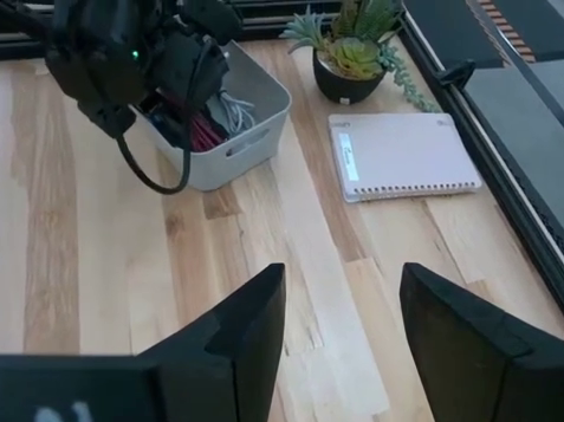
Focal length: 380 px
* **fingertip-to-white notebook distance:** 426 millimeters
